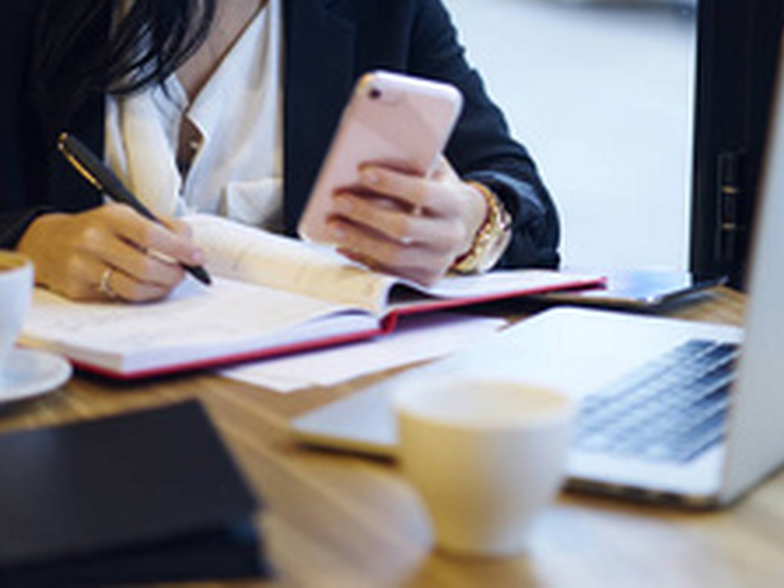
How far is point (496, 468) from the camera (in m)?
0.947
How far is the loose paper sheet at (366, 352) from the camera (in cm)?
133.6
